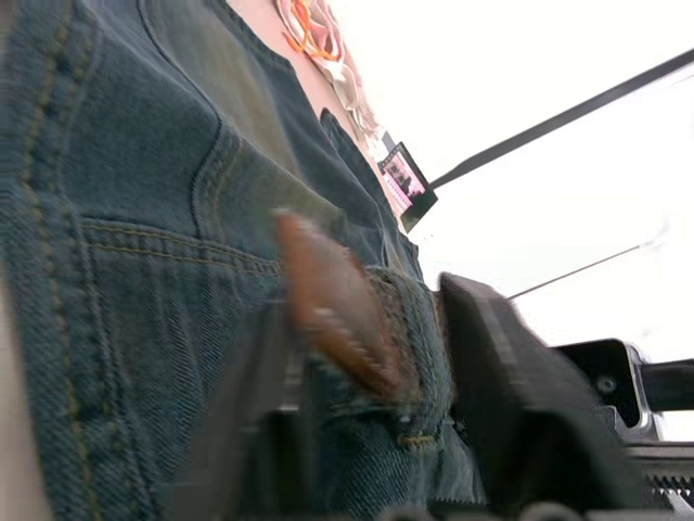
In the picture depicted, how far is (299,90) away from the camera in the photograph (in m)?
0.392

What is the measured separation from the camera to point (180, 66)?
0.629ft

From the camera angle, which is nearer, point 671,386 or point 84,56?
point 84,56

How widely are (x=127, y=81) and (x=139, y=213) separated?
49 mm

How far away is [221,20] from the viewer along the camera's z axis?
29.3 centimetres

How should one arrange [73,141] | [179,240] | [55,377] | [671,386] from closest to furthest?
[55,377] → [73,141] → [179,240] → [671,386]

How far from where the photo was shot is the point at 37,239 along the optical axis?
88mm

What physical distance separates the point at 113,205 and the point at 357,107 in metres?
0.637

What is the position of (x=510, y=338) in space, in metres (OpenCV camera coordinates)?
(0.027, 0.014, 0.070)

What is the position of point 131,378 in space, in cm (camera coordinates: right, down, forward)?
(-4.6, 2.7, 9.2)

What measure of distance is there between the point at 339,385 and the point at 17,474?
0.186ft

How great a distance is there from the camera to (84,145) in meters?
0.111

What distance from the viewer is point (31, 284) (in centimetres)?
8.3

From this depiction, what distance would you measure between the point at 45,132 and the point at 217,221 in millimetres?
64

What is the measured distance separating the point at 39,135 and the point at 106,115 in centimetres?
2.6

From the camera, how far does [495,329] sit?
72mm

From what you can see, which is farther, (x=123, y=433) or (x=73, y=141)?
(x=73, y=141)

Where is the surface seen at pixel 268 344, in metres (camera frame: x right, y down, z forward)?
(-0.012, 0.014, 0.069)

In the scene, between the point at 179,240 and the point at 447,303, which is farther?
the point at 179,240

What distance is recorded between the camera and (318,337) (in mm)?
71

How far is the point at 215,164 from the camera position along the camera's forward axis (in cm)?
17.4

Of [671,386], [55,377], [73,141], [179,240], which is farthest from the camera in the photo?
[671,386]
